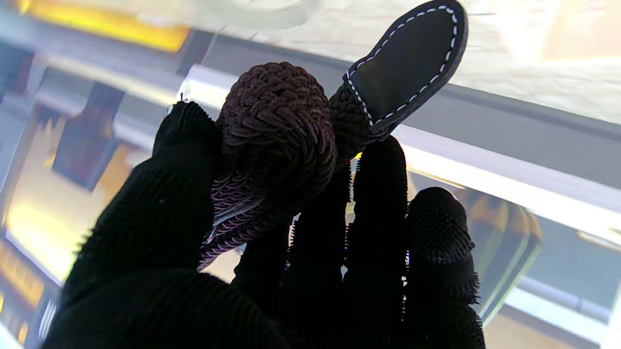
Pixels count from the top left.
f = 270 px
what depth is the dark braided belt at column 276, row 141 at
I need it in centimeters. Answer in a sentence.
The camera is separated from the dark braided belt at column 276, row 141 by 8.7cm.
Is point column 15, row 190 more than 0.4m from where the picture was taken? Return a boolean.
True
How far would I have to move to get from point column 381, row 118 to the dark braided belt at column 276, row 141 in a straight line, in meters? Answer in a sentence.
A straight line from point column 381, row 118 to the dark braided belt at column 276, row 141 would be 0.045m long.
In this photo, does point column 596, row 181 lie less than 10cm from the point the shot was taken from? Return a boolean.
False
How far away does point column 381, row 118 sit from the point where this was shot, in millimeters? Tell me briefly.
Point column 381, row 118 appears at a camera distance of 105mm.
